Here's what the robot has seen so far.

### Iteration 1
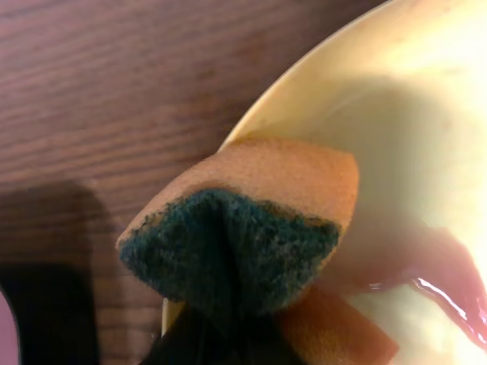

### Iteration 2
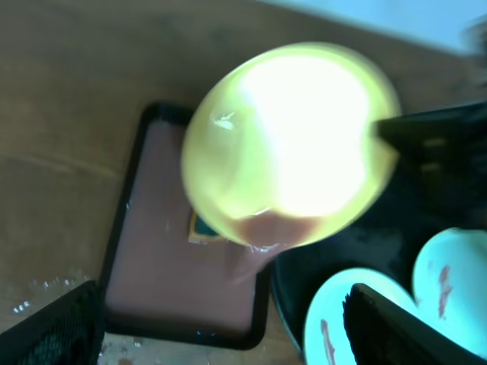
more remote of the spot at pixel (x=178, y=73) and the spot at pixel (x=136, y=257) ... the spot at pixel (x=178, y=73)
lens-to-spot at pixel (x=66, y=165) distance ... 15.3 inches
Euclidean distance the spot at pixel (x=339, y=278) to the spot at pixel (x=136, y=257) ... 10.1 inches
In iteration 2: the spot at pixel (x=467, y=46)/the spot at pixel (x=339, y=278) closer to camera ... the spot at pixel (x=339, y=278)
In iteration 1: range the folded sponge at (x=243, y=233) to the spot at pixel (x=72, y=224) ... 4.1 inches
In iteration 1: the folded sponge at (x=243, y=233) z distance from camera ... 2.7 inches
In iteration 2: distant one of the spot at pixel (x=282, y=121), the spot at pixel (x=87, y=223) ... the spot at pixel (x=87, y=223)
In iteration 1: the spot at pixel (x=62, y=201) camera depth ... 5.6 inches
